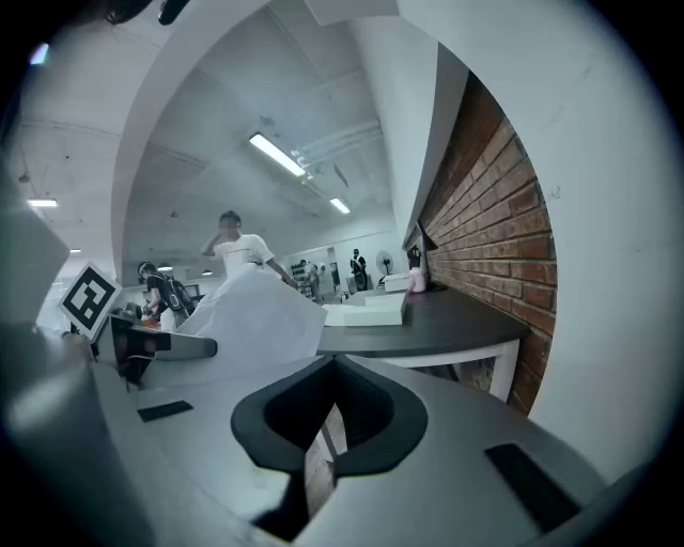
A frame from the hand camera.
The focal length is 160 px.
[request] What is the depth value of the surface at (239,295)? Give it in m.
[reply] About 0.23 m.
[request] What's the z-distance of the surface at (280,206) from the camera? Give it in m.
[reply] About 4.31 m.
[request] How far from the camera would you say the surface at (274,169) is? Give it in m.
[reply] About 2.78 m.
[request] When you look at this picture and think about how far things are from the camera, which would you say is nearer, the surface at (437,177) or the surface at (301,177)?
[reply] The surface at (437,177).
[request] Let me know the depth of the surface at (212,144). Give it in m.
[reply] About 1.68 m.
